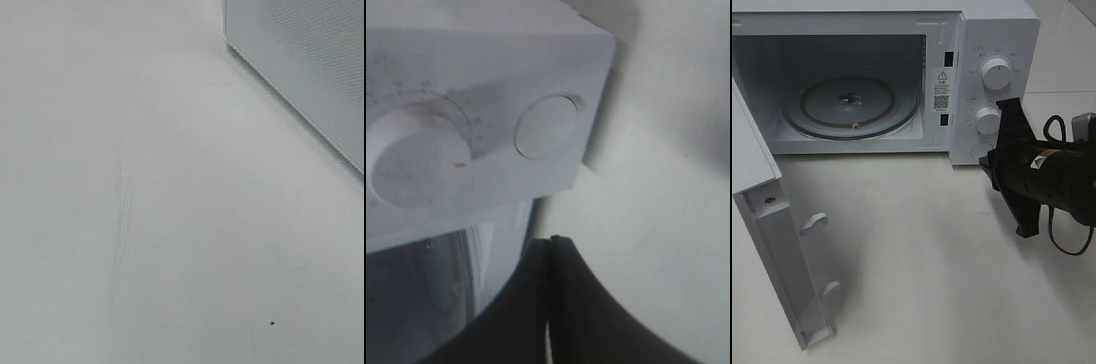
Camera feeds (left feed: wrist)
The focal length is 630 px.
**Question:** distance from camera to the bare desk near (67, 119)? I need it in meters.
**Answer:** 0.504 m

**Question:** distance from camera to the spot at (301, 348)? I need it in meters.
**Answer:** 0.379 m

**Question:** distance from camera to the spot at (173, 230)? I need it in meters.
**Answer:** 0.434 m

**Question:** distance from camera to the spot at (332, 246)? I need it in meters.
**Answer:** 0.420 m

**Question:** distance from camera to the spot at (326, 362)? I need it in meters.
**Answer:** 0.373 m

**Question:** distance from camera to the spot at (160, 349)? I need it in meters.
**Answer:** 0.384 m

